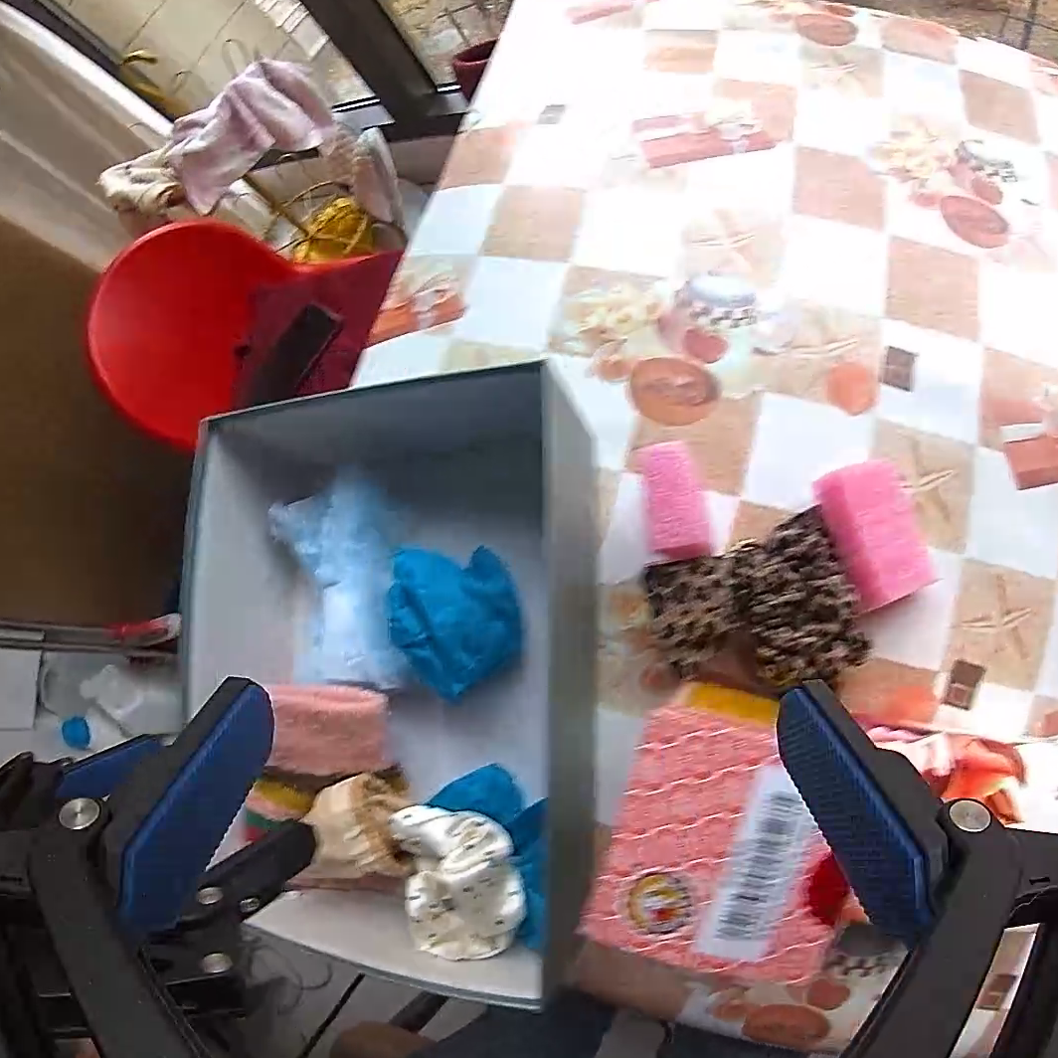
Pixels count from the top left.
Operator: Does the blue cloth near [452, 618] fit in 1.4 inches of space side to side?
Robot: no
